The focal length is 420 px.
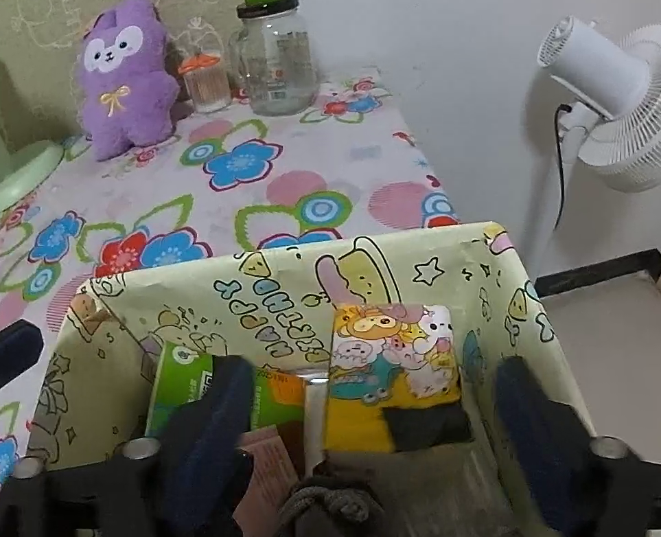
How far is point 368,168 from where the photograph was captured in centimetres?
38.9

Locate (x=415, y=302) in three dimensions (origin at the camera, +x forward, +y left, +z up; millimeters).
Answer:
(190, -39, -16)

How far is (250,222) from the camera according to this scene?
35.6cm

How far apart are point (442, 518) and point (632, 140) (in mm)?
565

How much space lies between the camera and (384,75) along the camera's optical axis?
0.616 m

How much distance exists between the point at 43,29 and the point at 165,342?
2.037ft

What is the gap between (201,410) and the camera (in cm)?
9.2

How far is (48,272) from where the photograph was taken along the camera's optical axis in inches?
13.97

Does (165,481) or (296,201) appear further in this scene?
(296,201)

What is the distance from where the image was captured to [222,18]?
52.6 cm

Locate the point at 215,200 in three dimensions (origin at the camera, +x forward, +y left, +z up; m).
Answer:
(0.387, 0.110, 0.063)

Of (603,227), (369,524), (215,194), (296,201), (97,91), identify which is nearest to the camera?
(369,524)

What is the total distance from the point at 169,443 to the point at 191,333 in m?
0.122

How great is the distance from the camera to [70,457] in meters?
0.136

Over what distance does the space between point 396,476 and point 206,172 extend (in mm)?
378

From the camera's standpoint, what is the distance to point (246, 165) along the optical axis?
423 millimetres

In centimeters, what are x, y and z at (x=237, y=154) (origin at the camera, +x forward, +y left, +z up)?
(44.2, 10.2, 12.3)

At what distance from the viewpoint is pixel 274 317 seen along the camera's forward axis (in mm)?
193

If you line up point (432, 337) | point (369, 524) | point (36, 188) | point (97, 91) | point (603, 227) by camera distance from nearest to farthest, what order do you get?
point (369, 524), point (432, 337), point (97, 91), point (36, 188), point (603, 227)

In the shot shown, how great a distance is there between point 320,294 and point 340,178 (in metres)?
0.218

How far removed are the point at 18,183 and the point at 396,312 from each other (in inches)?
23.06

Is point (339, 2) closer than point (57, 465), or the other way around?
point (57, 465)

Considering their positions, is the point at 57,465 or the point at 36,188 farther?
the point at 36,188
